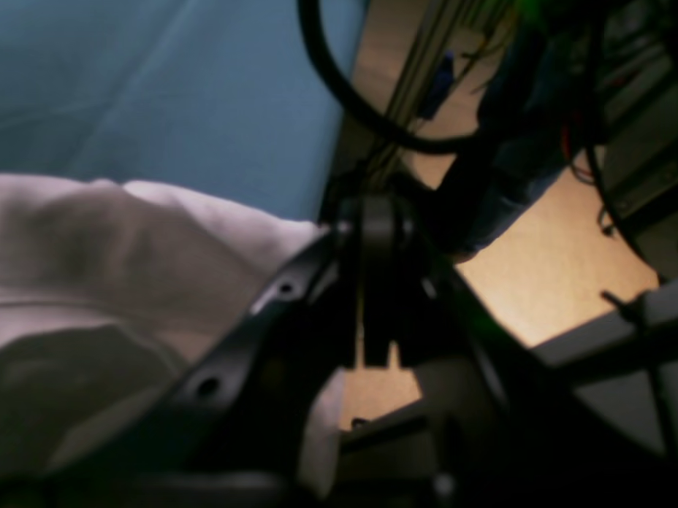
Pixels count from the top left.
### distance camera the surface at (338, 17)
It's roughly 41.3 cm from the lens.

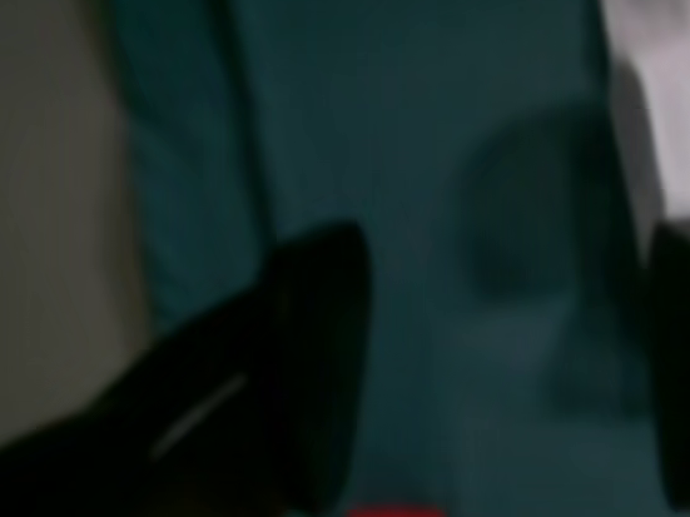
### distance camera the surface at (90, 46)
It's roughly 20.7 cm from the lens.

